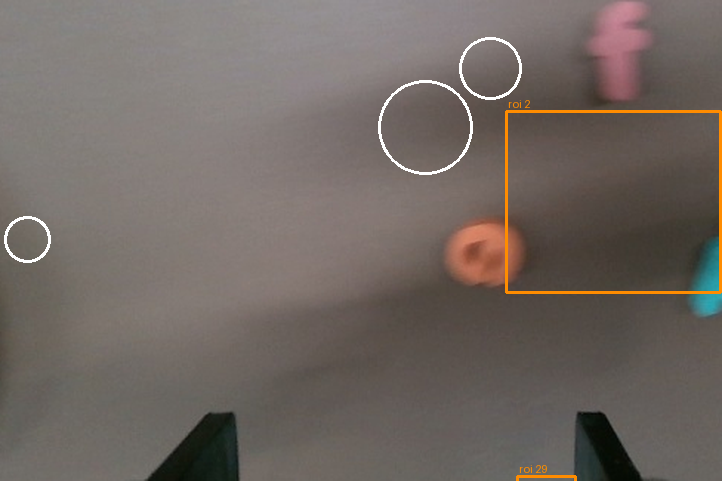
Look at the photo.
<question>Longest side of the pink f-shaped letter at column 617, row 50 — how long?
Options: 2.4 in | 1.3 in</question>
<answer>1.3 in</answer>
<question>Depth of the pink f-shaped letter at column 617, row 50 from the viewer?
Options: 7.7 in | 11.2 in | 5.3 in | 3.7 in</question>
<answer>7.7 in</answer>
